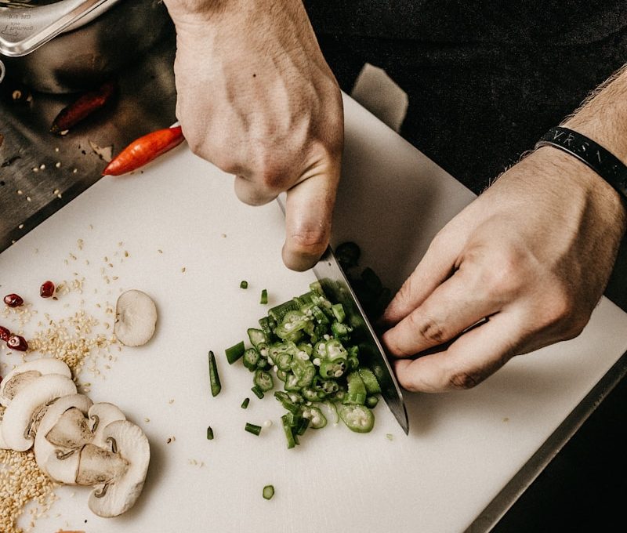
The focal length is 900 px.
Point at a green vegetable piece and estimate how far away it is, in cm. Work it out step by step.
Pixel: (214, 375)
Opposite edges: (210, 350), (216, 395)
Apparent span = sqrt((216 - 210)^2 + (395 - 350)^2) = 45 px
Real span ≈ 2.9 cm
Depth = focal length * real span / apparent span = 900 * 2.9 / 45 = 58.0 cm
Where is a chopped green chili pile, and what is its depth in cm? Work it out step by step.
Pixel: (309, 365)
Opposite edges: (270, 309), (358, 431)
Apparent span = sqrt((358 - 270)^2 + (431 - 309)^2) = 150 px
Real span ≈ 9.5 cm
Depth = focal length * real span / apparent span = 900 * 9.5 / 150 = 57.0 cm
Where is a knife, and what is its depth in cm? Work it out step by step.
Pixel: (361, 328)
Opposite edges: (279, 196), (408, 433)
Apparent span = sqrt((408 - 279)^2 + (433 - 196)^2) = 270 px
Real span ≈ 16.5 cm
Depth = focal length * real span / apparent span = 900 * 16.5 / 270 = 55.0 cm
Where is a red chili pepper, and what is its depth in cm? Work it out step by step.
Pixel: (144, 150)
Opposite edges: (103, 173), (181, 131)
Apparent span = sqrt((181 - 103)^2 + (173 - 131)^2) = 89 px
Real span ≈ 6.1 cm
Depth = focal length * real span / apparent span = 900 * 6.1 / 89 = 61.7 cm
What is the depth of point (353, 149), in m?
0.623
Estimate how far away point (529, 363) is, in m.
0.577
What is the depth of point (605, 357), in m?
0.580
